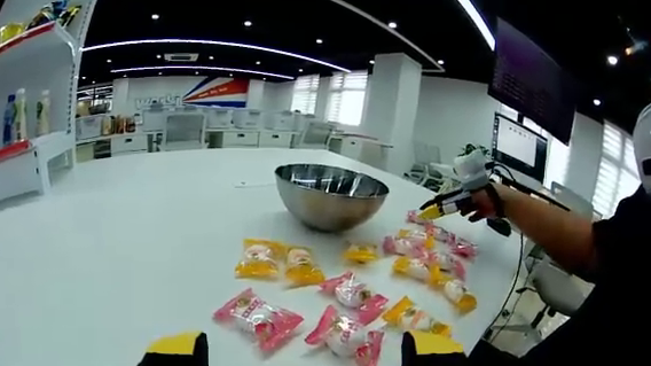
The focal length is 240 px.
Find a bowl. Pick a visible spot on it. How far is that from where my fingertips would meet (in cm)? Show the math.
Where the fingertips would meet: pixel (300, 313), depth ≈ 12.4 cm
Bowl: pixel (329, 197), depth ≈ 32.9 cm
Forward = object depth - fingertip depth = 32.9 - 12.4 = 20.5 cm
Right of the fingertips ≈ 3.6 cm
Down from the fingertips ≈ -8.0 cm
Distance = √(forward² + right² + down²) = √(20.5² + 3.6² + (-8.0)²) = 22.3 cm
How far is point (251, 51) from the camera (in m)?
4.874
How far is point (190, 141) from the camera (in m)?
2.101
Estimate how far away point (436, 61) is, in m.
3.330
